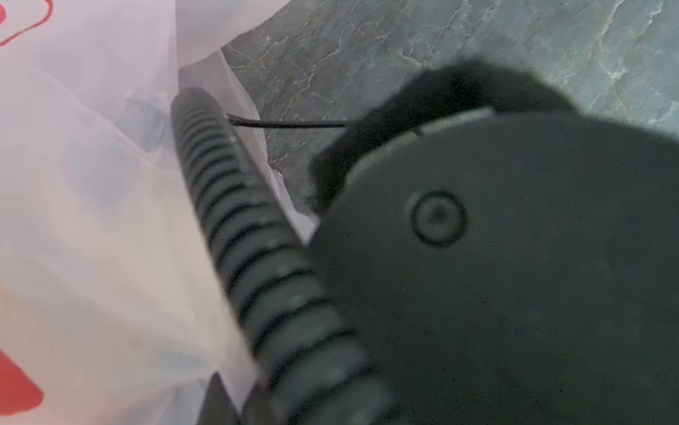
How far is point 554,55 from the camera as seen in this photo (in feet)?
0.996

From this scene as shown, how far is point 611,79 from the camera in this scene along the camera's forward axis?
1.030ft

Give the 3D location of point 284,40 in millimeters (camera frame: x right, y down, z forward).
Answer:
(-32, -94, 260)

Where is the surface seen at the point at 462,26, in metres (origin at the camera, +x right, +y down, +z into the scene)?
(0.071, -0.105, 0.287)

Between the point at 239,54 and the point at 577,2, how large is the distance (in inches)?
8.15

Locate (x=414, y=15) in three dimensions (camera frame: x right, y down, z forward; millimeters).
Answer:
(43, -111, 279)

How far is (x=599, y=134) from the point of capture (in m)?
0.053

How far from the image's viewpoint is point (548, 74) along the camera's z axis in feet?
0.995

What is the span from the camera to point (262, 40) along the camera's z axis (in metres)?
0.257

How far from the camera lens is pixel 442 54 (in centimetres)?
28.6

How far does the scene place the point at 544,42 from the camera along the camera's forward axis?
0.301 meters

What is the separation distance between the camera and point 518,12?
0.296 meters

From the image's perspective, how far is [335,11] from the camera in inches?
10.48
